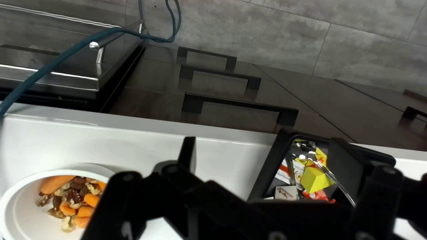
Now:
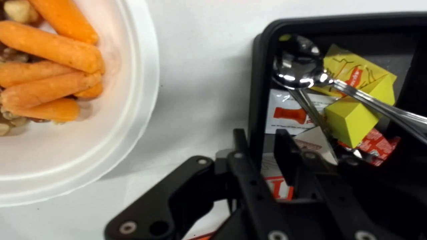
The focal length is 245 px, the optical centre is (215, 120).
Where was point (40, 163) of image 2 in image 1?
out of view
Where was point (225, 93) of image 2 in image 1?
hidden
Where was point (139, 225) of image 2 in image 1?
on the gripper
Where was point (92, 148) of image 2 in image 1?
out of view
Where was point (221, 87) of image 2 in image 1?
hidden
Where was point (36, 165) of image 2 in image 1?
out of view
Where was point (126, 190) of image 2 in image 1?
out of view
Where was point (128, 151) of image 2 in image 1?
out of view
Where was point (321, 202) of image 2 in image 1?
on the gripper
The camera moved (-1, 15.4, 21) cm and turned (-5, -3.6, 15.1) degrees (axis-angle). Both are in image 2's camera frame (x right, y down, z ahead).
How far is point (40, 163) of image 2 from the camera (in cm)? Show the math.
Same point in image 1: out of view, so can't triangulate
Depth ~ 13.8 cm
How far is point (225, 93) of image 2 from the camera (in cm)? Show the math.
Same point in image 1: hidden, so can't triangulate
Depth ~ 18.4 cm
